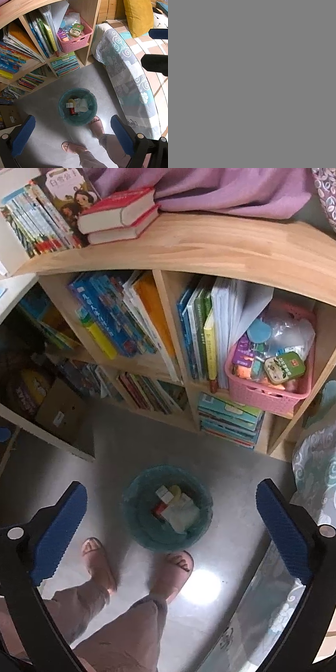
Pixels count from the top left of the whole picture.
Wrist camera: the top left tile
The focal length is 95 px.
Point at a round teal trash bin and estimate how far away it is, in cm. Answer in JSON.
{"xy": [63, 116], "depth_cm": 58.3}
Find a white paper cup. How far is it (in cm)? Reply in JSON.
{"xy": [83, 106], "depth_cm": 70.6}
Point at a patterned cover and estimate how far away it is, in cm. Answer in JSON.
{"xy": [131, 75], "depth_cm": 45.6}
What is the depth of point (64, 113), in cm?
61.2
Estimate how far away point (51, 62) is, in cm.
66.9
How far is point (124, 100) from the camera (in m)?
0.64
